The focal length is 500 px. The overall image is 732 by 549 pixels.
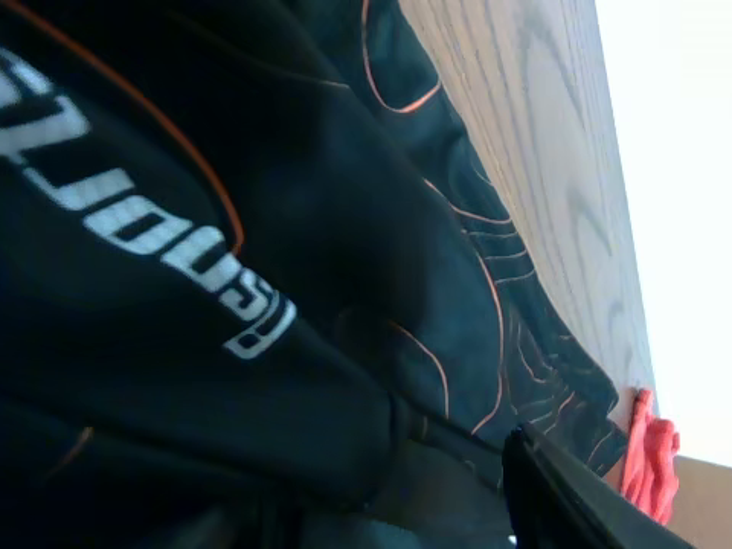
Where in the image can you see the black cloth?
(206, 229)

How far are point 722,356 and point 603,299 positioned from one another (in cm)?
25.1

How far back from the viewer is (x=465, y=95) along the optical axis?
6.20 inches

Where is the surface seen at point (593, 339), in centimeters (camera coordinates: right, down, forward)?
(15.0, 4.3, 31.8)

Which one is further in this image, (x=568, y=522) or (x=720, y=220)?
(x=720, y=220)

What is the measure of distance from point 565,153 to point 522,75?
0.063 metres

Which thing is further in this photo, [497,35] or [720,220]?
[720,220]

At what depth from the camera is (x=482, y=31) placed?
0.164 meters

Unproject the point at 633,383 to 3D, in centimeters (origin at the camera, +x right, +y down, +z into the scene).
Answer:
(25.6, 10.4, 45.8)

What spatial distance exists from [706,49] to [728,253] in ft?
0.586

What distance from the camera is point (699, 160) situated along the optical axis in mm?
310

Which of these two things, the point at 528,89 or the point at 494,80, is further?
the point at 528,89

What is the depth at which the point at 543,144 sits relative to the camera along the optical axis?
21.7 cm

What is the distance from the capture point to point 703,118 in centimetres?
28.6

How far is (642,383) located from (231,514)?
20.92 inches

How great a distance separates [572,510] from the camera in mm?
61

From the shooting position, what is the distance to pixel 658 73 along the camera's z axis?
0.910ft

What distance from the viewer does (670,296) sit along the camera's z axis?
43.5 cm
